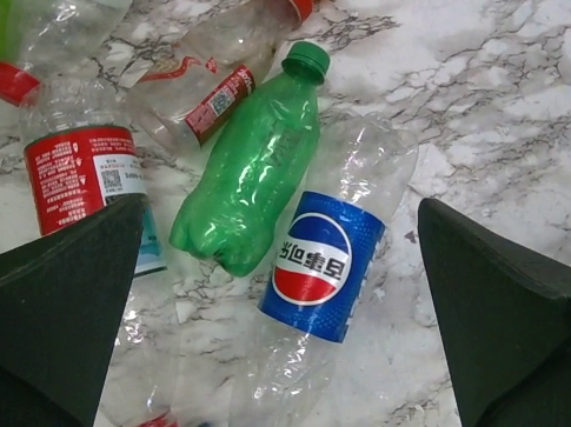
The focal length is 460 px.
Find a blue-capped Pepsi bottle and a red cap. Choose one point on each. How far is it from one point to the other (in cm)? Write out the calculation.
Blue-capped Pepsi bottle: at (363, 165), depth ≈ 29.1 cm
Red cap: at (7, 80), depth ≈ 28.3 cm
Gap in the image plane ≈ 22.7 cm
Depth gap = 29.1 - 28.3 = 0.8 cm
Total distance = √(gap in the image plane² + depth gap²) = √(22.7² + 0.8²) = 22.7 cm
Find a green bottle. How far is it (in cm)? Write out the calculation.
Location: (264, 151)
Opposite edges: (209, 258), (316, 46)
Apparent span = √((316 - 209)² + (258 - 46)²) = 237 px
Physical span ≈ 15.6 cm
Depth = focal length · physical span / apparent span = 460 · 15.6 / 237 = 30.3 cm
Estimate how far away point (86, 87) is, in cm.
28.5
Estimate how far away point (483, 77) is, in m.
0.37
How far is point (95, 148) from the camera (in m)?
0.26
